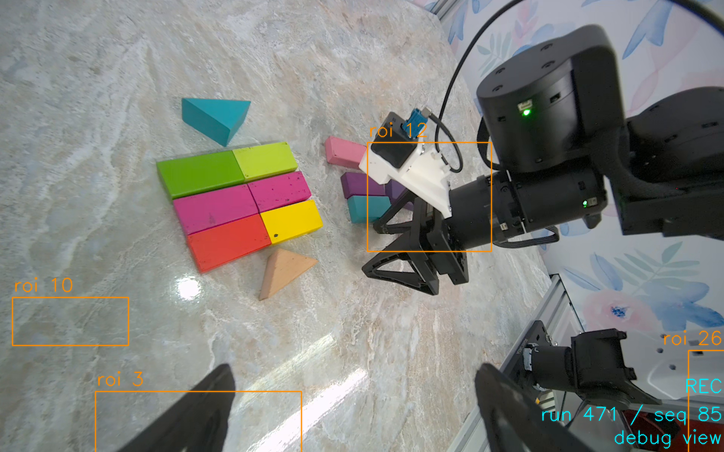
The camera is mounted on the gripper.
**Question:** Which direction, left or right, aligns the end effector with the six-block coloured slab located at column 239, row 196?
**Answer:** Left

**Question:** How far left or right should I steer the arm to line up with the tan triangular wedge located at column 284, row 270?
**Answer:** 6.3 centimeters left

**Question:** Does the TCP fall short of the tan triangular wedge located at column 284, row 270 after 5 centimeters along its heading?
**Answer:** Yep

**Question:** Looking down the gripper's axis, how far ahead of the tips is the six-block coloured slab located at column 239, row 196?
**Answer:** ~15.6 centimeters

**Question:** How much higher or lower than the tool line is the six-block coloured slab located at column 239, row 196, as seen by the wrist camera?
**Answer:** 1.0 centimeters up

